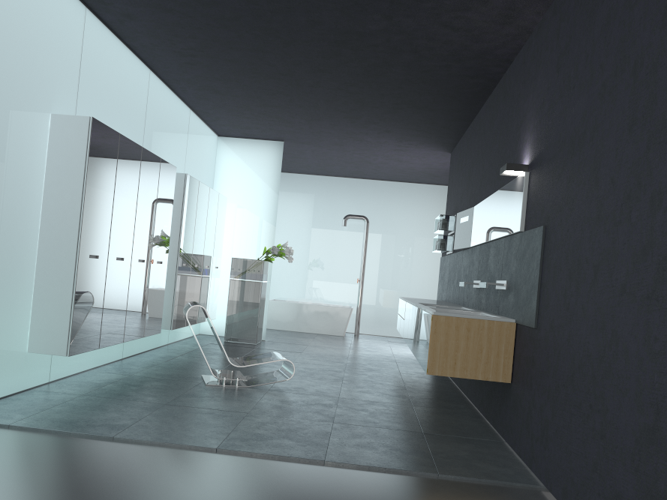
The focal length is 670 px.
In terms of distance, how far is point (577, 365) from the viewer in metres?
4.16

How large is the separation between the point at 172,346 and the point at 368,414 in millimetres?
4745

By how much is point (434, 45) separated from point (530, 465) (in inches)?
167

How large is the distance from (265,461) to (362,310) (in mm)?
11614

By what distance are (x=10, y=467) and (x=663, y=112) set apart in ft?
13.5

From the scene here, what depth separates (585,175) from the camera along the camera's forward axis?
14.3ft

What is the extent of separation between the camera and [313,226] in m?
16.3

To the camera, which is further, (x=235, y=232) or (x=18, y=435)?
(x=235, y=232)

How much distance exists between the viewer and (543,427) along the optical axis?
4.75 metres

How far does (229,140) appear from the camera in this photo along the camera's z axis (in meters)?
12.6

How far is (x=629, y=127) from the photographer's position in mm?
3690

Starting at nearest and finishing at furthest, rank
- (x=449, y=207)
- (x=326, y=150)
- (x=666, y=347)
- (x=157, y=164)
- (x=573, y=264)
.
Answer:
(x=666, y=347) → (x=573, y=264) → (x=157, y=164) → (x=449, y=207) → (x=326, y=150)

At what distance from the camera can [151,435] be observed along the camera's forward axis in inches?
194

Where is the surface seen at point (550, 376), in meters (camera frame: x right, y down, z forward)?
(1.53, 0.89, 4.71)

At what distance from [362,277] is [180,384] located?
868 cm

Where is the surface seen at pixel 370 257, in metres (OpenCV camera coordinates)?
(0.89, 0.18, 16.21)

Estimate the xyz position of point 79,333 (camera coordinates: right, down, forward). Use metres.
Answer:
(-2.39, 0.79, 6.17)

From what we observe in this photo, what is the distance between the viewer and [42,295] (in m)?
6.03

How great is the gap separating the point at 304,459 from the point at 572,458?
1786mm

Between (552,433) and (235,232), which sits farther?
(235,232)

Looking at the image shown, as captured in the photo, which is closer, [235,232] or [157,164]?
[157,164]

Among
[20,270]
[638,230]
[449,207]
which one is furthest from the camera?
[449,207]

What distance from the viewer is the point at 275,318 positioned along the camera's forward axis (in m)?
15.1
